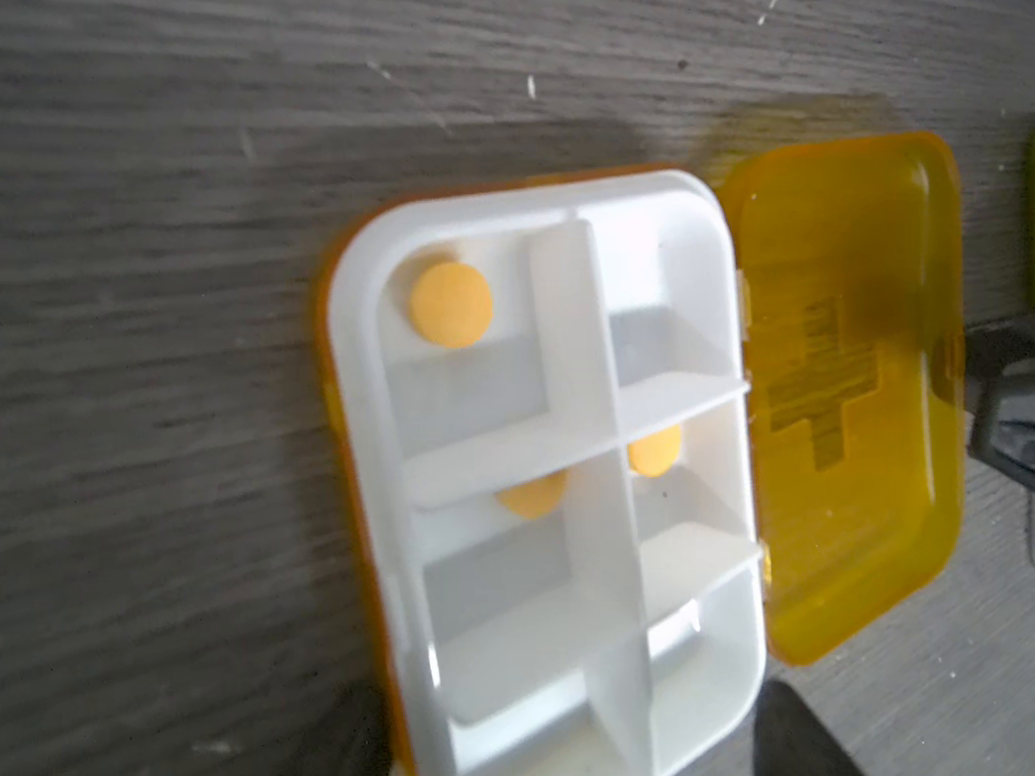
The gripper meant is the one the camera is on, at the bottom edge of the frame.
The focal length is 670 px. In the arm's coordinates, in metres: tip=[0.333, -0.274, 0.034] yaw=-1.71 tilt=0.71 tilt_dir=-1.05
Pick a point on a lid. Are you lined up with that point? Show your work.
Lid: at (831, 344)
Going straight down, the gripper lands at: (533, 707)
Error right in the picture ≈ 0.075 m
Error up in the picture ≈ 0.049 m
Picture right, in the arm's axes = (cos(yaw), sin(yaw)) = (cos(-1.71), sin(-1.71)) = (-0.139, -0.990)
Picture up, in the arm's axes = (-sin(yaw), cos(yaw)) = (0.990, -0.139)
Move = error right · picture right + error up · picture up = 0.075 · (-0.139, -0.990) + 0.049 · (0.990, -0.139) = (0.038, -0.081) m
New position = tip + move = (0.333, -0.274) + (0.038, -0.081) = (0.371, -0.355) m
Distance to move = √(0.038² + (-0.081)²) = 0.089 m
Lined up (within 0.02 m)? 0.089 ≥ 0.02, so no
